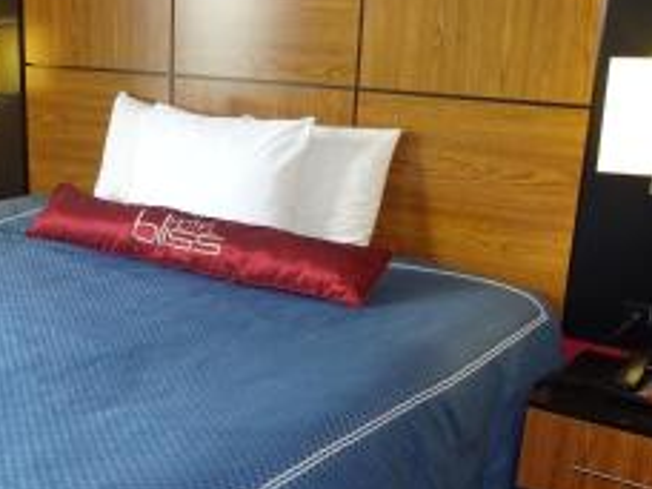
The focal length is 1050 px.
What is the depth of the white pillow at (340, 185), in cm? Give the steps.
Edge pixels: (358, 127), (326, 240)
Physical size ≈ 30.8 cm
Apparent size = √((358 - 326)² + (240 - 127)²) = 117 px
Depth = focal length × physical size / apparent size = 1050 × 30.8 / 117 = 276.4 cm
